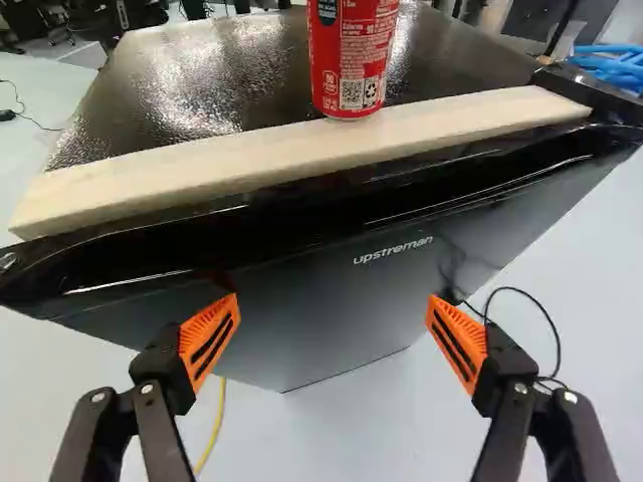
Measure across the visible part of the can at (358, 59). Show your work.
True size ≈ 5.3 cm
Endpoints: (309, 59), (388, 59)
Size in pixels = 388 - 309 = 79 px
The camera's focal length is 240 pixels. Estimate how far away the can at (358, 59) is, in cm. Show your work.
Distance from the camera = focal length * true size / size in pixels = 240 * 5.3 / 79 = 16.1 cm
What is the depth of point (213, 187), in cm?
15.1
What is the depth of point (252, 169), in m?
0.157
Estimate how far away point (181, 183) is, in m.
0.150
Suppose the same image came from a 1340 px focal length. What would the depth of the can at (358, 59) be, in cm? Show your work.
Distance from the camera = focal length * true size / size in pixels = 1340 * 5.3 / 79 = 89.9 cm
